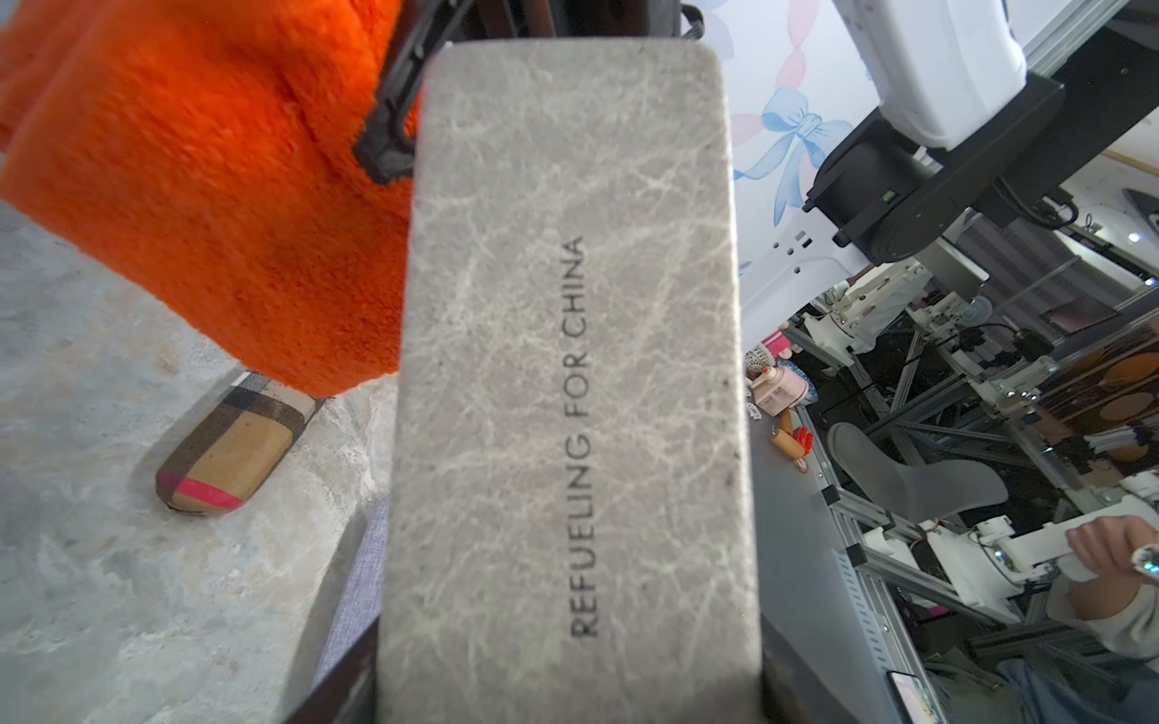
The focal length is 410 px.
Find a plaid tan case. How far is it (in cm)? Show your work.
Position in the image: (219, 466)
Endpoints: (206, 417), (269, 473)
Size in the image = sqrt((269 - 206)^2 + (473 - 417)^2) = 84 px
Actual size ≈ 6.1 cm
Distance from the camera = focal length * actual size / size in the image = 410 * 6.1 / 84 = 29.8 cm
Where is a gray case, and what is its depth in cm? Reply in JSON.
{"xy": [569, 601], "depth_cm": 6.6}
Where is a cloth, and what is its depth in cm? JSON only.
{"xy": [183, 114], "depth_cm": 8.9}
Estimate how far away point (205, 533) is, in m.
0.290
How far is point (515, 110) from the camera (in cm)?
8.4
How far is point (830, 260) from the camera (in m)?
0.355
